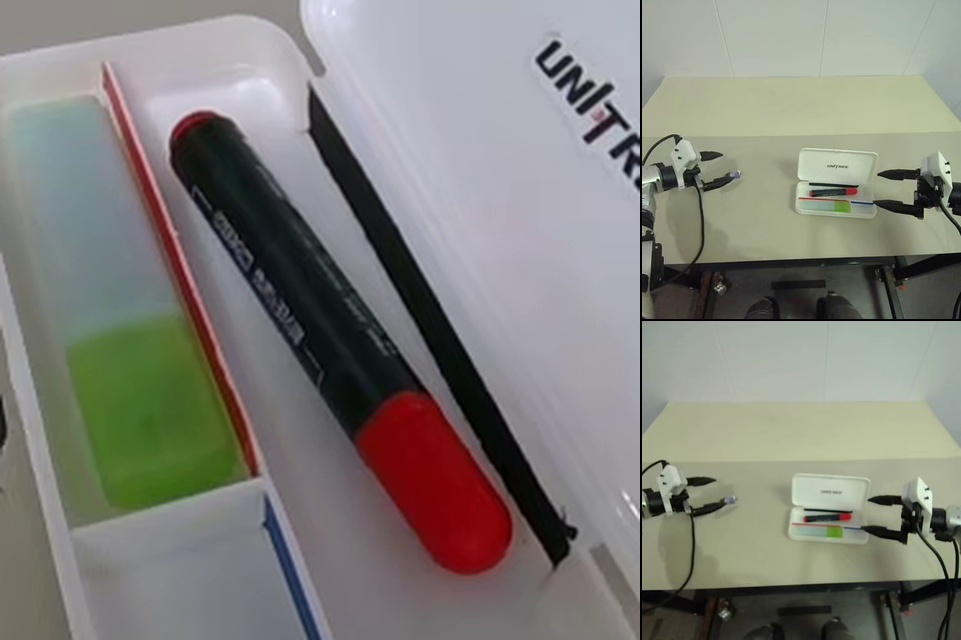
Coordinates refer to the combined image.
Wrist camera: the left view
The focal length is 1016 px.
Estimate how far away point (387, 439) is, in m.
0.193
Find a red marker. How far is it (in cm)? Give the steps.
Location: (328, 334)
Edges: (304, 367), (376, 318)
Size in the image = √((376 - 304)² + (367 - 318)²) = 87 px
Real size ≈ 1.8 cm
Depth = focal length × real size / size in the image = 1016 × 1.8 / 87 = 21.0 cm
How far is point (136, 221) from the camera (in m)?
0.227
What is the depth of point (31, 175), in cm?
24.5
